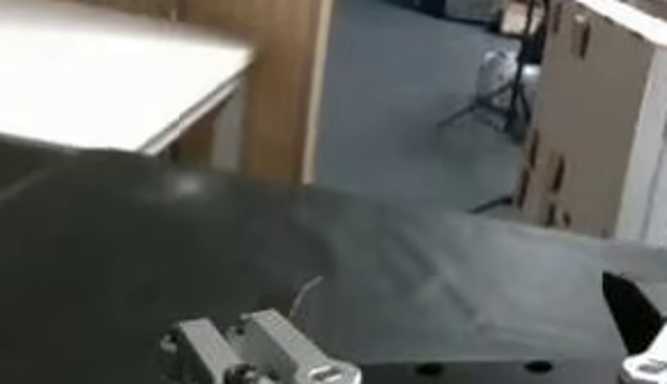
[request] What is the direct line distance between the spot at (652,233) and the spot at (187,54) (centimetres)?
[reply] 83.5 centimetres or so.
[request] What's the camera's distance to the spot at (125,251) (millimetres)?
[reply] I'd estimate 545 millimetres.
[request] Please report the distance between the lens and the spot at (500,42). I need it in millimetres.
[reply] The spot at (500,42) sits about 5772 millimetres away.
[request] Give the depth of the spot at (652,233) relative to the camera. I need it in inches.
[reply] Roughly 50.5 inches.
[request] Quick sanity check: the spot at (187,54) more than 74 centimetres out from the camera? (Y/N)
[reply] Y.
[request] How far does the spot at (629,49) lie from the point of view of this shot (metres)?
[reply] 1.264 metres from the camera.
